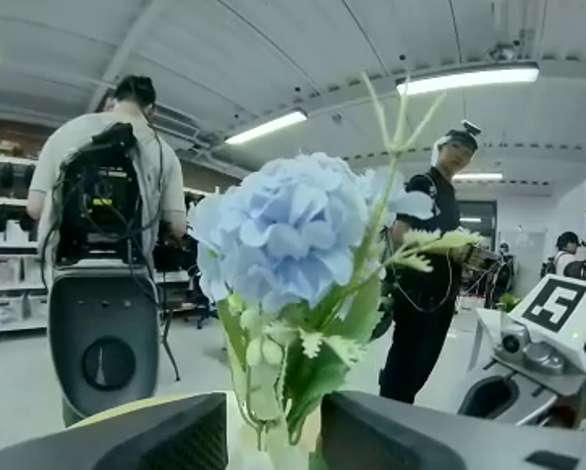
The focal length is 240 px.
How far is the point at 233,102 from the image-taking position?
2.96 metres

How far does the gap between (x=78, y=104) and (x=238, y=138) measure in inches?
86.28

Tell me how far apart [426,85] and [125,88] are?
214.2cm

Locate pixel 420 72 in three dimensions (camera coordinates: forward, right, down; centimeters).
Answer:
(210.9, 123.7, -160.4)

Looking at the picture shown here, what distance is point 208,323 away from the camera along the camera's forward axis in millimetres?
2927

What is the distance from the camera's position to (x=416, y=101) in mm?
2627

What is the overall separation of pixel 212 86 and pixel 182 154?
1495mm

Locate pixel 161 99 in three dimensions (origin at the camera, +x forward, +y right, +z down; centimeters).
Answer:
(272.7, -161.3, -177.2)

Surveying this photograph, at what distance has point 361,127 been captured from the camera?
341.5 cm

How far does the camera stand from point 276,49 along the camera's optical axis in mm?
2054

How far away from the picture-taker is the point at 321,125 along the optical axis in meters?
3.46

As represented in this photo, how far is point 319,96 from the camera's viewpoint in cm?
275.8

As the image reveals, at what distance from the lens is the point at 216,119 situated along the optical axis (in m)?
3.34

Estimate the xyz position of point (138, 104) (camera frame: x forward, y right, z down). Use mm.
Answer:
(792, -567, -516)

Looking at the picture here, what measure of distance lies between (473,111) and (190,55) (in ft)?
10.35

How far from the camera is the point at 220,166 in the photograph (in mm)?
4163

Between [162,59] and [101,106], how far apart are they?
1064 mm

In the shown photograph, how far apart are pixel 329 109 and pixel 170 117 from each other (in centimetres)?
193.6
